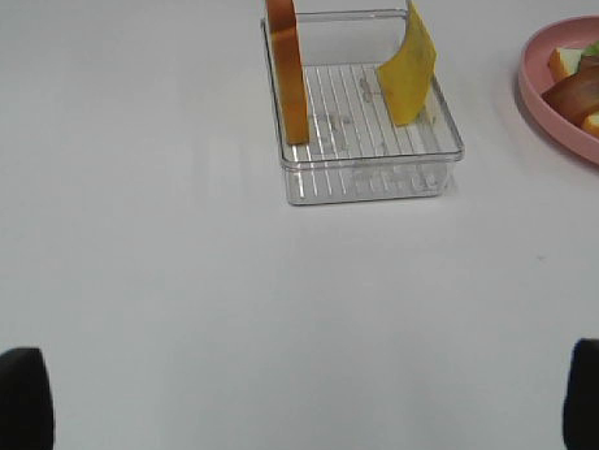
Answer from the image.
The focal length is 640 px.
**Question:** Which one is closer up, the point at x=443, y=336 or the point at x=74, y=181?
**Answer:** the point at x=443, y=336

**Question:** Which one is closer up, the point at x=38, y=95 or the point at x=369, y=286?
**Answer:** the point at x=369, y=286

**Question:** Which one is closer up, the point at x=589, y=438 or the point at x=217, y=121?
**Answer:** the point at x=589, y=438

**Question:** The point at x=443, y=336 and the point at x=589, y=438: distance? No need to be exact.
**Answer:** roughly 12 inches

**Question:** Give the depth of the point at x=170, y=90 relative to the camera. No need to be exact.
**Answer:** roughly 22 inches

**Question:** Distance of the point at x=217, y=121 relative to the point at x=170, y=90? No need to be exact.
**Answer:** roughly 2 inches

